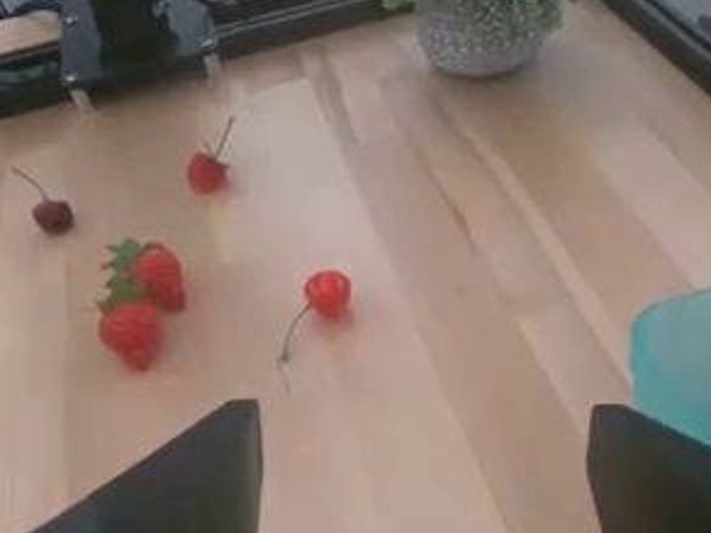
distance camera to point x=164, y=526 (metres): 0.068
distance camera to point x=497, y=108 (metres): 0.553
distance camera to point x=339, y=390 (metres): 0.390
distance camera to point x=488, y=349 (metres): 0.397
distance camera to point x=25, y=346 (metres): 0.442
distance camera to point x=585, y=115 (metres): 0.534
